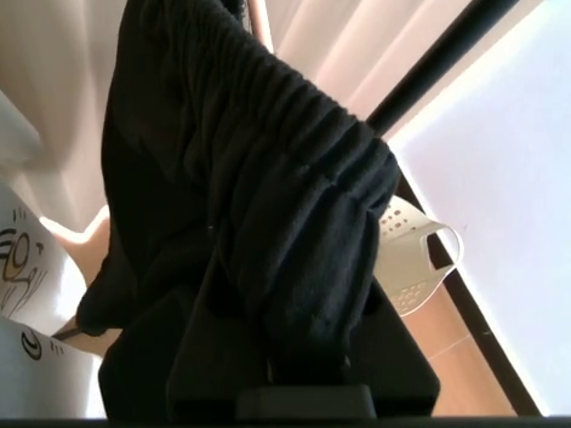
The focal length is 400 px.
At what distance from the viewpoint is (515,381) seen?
53.65 inches

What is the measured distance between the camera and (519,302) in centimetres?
127.5

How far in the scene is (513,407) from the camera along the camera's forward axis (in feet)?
4.595

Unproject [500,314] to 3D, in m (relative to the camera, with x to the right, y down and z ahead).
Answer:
(0.702, 0.333, 1.342)

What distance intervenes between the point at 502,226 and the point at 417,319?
45.3 cm

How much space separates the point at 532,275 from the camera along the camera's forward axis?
1.216 meters

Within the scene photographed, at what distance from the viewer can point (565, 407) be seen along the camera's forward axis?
125.7 cm

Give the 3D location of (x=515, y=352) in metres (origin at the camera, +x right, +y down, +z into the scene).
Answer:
(0.749, 0.453, 1.335)

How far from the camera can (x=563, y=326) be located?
1185 millimetres

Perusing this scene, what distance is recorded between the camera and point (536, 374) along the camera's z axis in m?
1.298

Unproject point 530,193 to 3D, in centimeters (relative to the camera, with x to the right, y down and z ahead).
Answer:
(68.2, -5.7, 115.2)

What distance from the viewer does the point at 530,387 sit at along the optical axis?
1.326 meters

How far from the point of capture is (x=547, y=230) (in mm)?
1143
